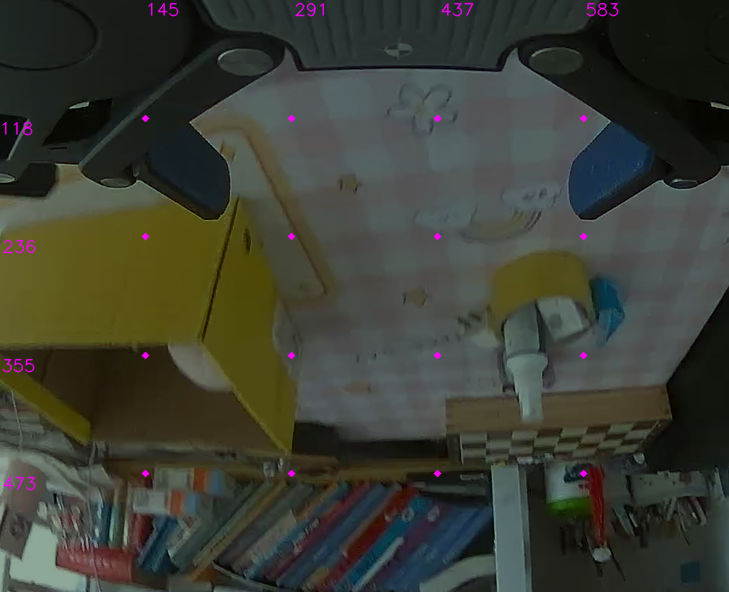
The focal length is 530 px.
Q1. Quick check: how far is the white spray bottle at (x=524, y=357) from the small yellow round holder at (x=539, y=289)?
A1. 5.3 cm

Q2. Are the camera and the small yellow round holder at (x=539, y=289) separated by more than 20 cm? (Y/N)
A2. Y

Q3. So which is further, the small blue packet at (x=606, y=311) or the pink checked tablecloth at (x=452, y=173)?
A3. The small blue packet

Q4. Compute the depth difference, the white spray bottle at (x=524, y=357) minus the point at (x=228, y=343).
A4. 5.3 cm

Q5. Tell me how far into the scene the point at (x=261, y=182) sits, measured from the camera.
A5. 35.6 cm

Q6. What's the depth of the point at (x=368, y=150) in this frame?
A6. 32.9 cm

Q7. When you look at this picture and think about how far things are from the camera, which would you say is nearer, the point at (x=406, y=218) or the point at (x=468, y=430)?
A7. The point at (x=406, y=218)

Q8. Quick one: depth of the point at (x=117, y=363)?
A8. 54.6 cm

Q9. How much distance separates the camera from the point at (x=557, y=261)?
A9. 39.2 cm

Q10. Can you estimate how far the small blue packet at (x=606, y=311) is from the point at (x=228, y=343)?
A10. 29.2 cm

